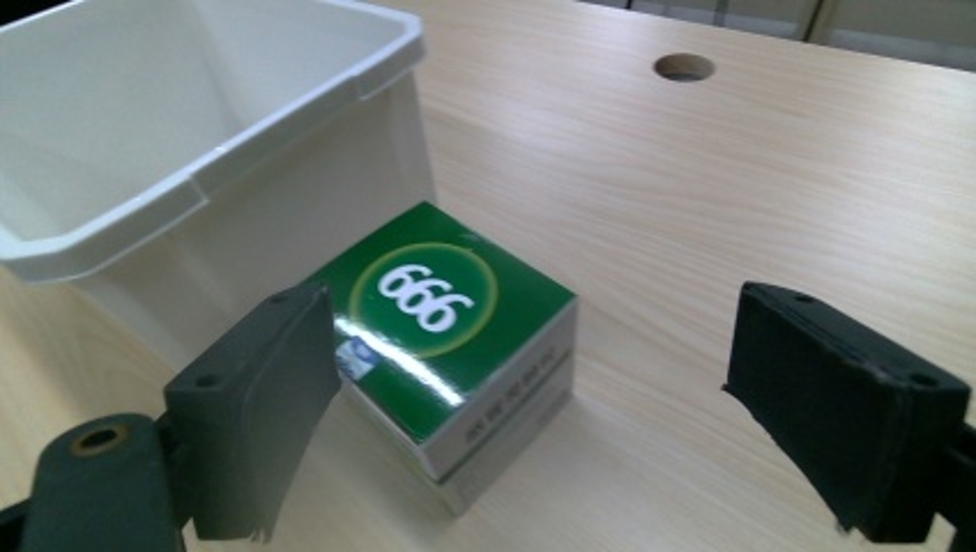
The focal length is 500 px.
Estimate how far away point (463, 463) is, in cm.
17.5
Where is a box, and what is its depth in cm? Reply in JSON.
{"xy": [456, 323], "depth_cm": 17.3}
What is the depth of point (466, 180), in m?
0.34
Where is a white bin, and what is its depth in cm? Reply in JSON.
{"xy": [127, 95], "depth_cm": 32.7}
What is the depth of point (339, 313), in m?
0.18
